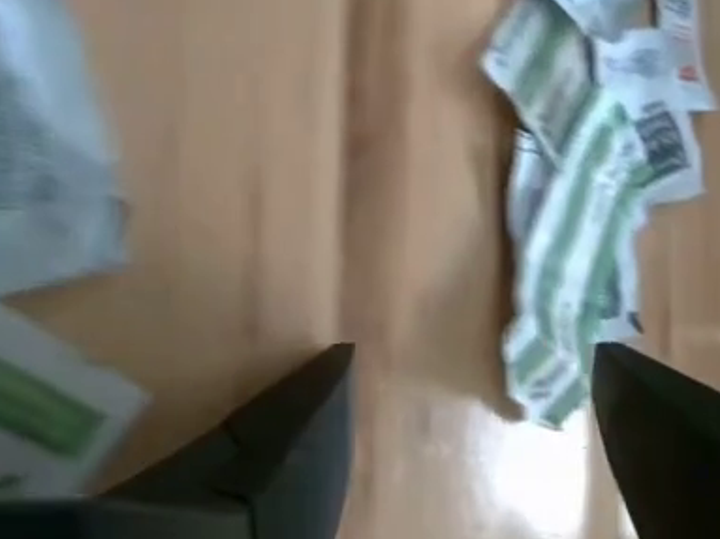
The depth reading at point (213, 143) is 10 cm.
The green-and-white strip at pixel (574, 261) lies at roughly 15 cm from the camera.
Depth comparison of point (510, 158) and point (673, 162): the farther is point (673, 162).
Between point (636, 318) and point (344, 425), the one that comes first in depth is point (344, 425).
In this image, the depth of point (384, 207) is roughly 12 cm.
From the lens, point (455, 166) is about 13 cm away.
